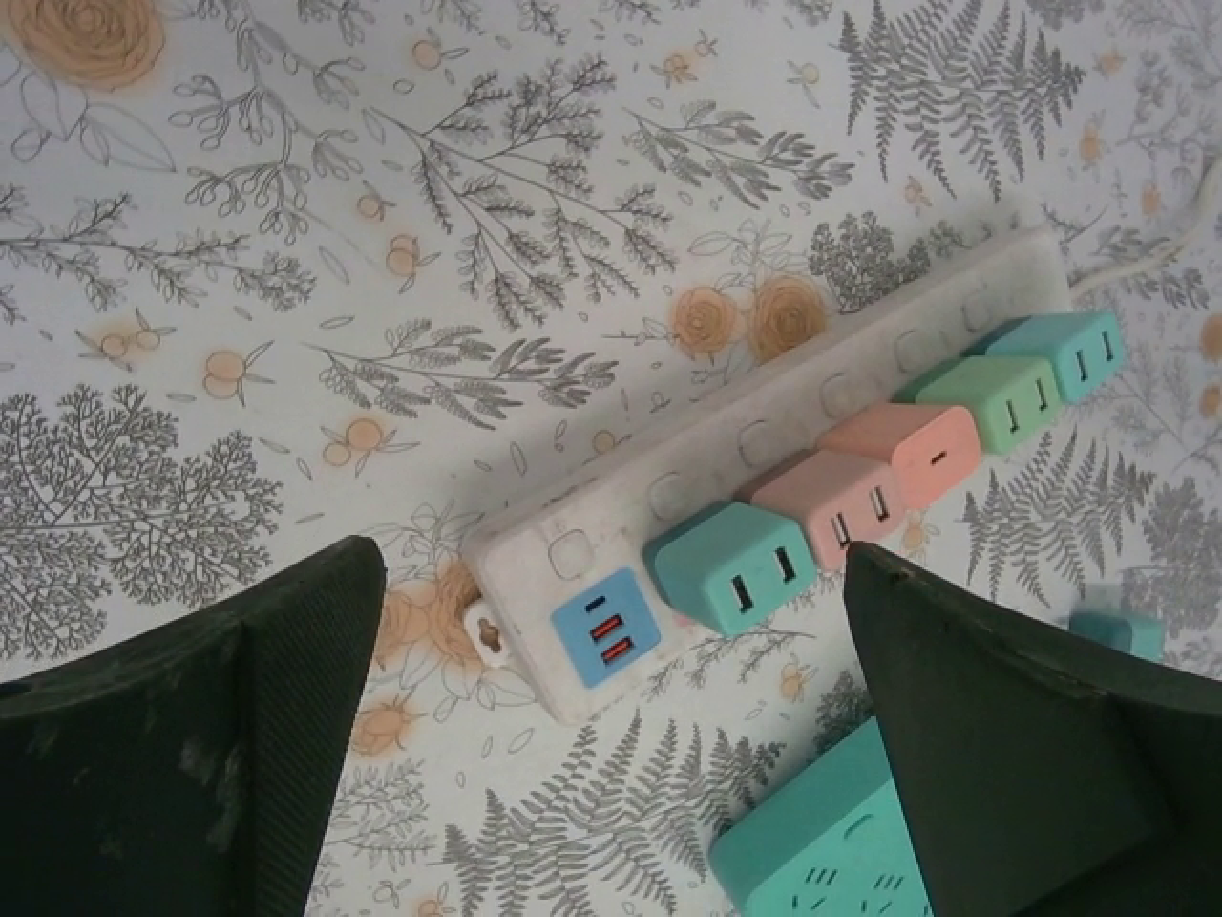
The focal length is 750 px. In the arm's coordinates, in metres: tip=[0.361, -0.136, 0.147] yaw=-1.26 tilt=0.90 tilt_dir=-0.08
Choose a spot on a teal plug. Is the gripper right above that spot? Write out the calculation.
Teal plug: at (736, 562)
Spot straight below the gripper: (453, 492)
Offset right in the picture ~ 0.071 m
Offset up in the picture ~ -0.018 m
Picture right, in the arm's axes = (cos(yaw), sin(yaw)) = (cos(-1.26), sin(-1.26)) = (0.306, -0.952)
Picture up, in the arm's axes = (-sin(yaw), cos(yaw)) = (0.952, 0.306)
Move = offset right * picture right + offset up * picture up = 0.071 * (0.306, -0.952) + (-0.018) * (0.952, 0.306) = (0.005, -0.073) m
Target = tip + move = (0.361, -0.136) + (0.005, -0.073) = (0.366, -0.209) m
Distance to move = sqrt(0.005**2 + (-0.073)**2) = 0.073 m
Lined up (within 0.02 m)? 0.073 >= 0.02, so no
